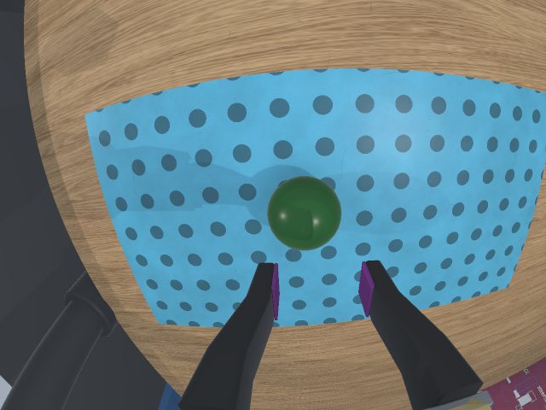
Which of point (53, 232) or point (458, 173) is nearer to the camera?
point (458, 173)

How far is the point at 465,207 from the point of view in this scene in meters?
0.218

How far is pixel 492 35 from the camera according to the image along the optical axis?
14.6 cm

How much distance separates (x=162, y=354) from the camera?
0.348 metres

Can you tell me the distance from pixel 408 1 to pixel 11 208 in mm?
631

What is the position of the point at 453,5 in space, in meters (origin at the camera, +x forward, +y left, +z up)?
(0.143, -0.148, 0.174)

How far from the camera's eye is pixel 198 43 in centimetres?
18.1

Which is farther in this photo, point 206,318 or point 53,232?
point 53,232

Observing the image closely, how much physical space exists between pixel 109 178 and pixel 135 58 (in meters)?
0.117

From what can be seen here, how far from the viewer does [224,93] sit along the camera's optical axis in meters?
0.196

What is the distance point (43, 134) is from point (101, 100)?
0.105 metres

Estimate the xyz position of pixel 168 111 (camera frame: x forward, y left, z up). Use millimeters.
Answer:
(204, 90, 78)

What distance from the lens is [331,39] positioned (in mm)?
173

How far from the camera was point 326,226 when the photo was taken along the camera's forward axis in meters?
0.177

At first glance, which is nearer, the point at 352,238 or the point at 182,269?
the point at 352,238

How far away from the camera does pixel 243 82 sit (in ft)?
0.629

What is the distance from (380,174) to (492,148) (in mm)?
125

